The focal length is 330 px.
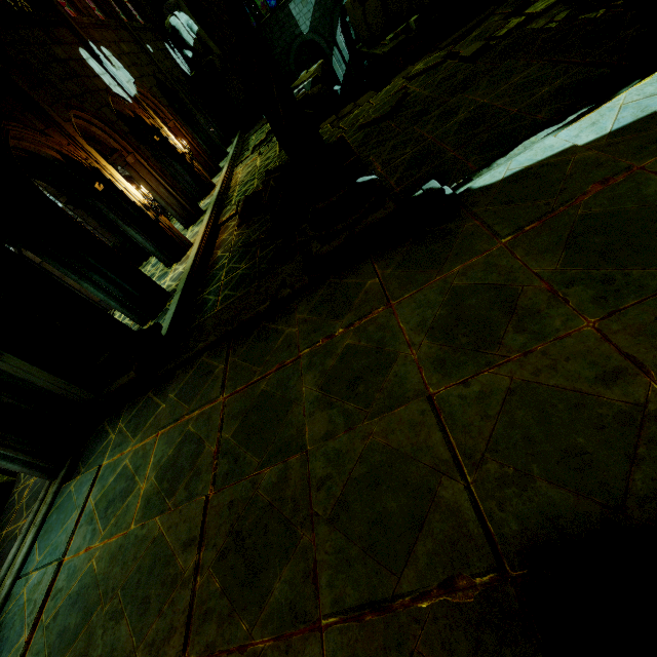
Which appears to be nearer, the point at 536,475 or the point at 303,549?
the point at 536,475

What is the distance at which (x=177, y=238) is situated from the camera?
10789mm

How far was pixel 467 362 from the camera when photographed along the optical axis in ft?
7.89

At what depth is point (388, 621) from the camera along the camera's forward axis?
175cm

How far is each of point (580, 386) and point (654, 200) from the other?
5.23ft

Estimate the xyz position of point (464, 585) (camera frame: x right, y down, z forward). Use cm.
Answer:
(69, 131, 167)

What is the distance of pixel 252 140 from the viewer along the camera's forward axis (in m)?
20.2

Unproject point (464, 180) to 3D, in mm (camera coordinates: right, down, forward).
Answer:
(1742, -1900, 4207)

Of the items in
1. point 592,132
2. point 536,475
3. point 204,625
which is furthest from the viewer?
point 592,132

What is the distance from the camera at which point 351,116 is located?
11.0 meters

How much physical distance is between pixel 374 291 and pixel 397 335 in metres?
0.69

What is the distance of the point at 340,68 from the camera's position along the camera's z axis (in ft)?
105

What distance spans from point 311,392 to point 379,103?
10.1 m

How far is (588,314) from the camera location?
214 centimetres

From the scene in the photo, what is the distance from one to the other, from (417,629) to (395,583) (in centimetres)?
20

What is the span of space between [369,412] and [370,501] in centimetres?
66

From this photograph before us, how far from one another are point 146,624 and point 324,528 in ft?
5.56

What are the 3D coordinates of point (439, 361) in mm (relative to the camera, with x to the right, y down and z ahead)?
(861, 258, 2539)

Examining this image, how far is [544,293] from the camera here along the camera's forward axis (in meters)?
2.40

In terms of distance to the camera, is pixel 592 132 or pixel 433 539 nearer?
pixel 433 539

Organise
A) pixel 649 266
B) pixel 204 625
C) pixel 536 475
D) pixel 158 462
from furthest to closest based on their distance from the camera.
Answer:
pixel 158 462
pixel 204 625
pixel 649 266
pixel 536 475

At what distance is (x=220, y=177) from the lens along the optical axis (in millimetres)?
16594

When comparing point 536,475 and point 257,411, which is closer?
point 536,475
